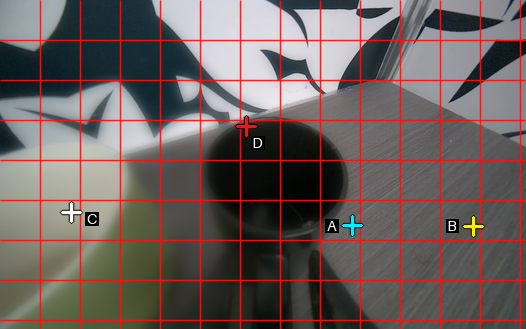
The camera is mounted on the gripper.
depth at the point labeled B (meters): 0.19
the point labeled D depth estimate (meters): 0.13
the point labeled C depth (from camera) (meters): 0.11
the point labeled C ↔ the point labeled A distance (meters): 0.21
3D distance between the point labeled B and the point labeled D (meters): 0.25
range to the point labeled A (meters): 0.18
